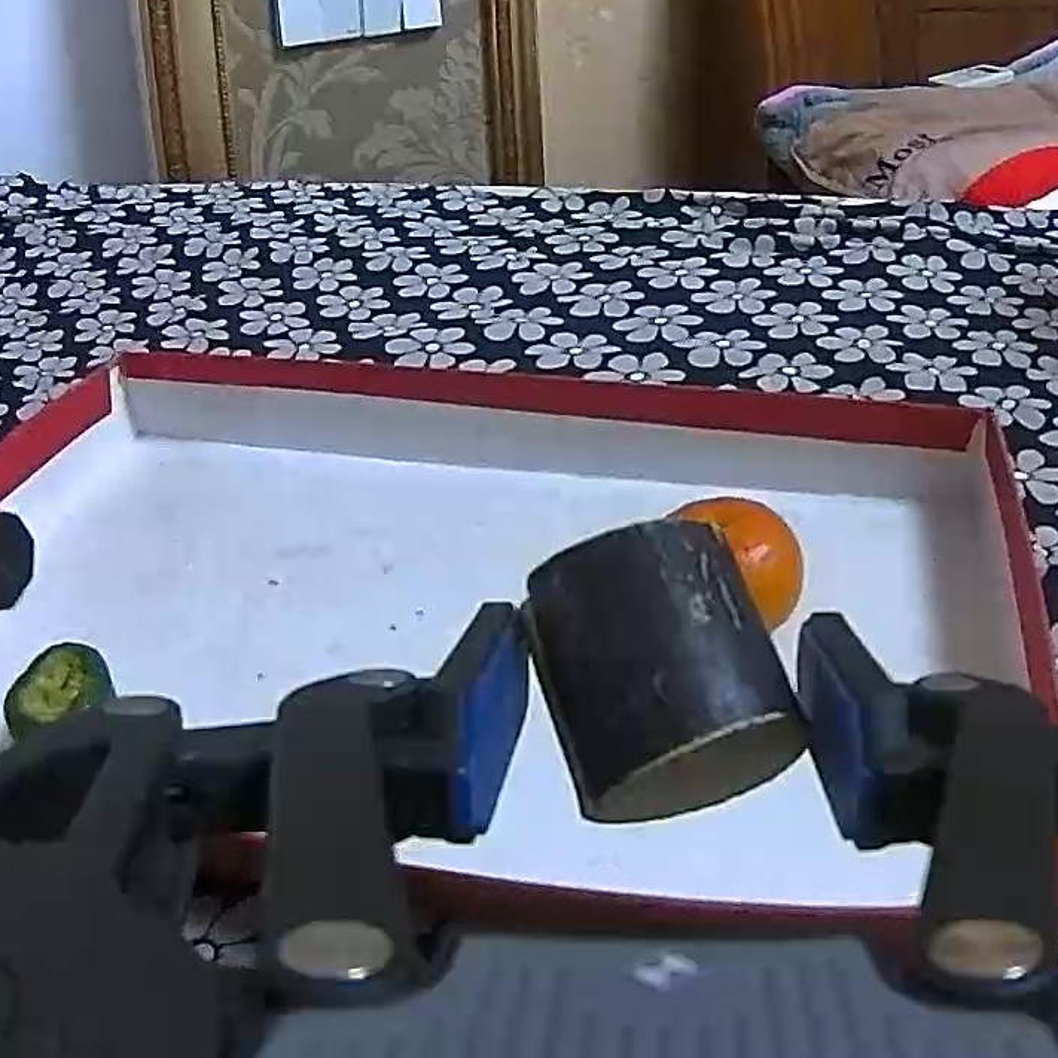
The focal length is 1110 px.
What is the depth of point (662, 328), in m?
0.497
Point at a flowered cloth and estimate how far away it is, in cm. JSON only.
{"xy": [546, 284], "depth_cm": 54.2}
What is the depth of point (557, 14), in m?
1.214
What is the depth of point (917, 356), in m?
0.468
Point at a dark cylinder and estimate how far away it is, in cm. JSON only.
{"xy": [661, 667], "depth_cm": 12.4}
